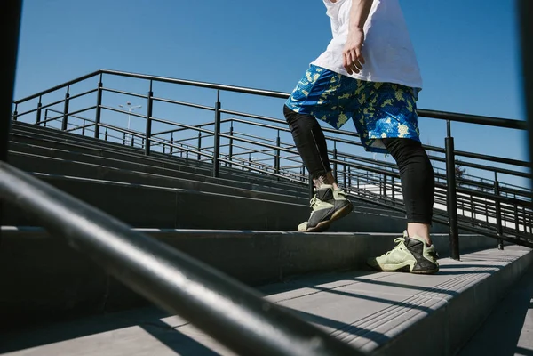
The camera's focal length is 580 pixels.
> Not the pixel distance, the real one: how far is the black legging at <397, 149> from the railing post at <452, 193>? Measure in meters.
0.8 meters
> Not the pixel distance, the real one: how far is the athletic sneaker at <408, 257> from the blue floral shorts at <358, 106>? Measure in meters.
0.7 meters
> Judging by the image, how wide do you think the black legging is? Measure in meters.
0.3 meters
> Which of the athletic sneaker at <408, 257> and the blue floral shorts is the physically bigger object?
The blue floral shorts
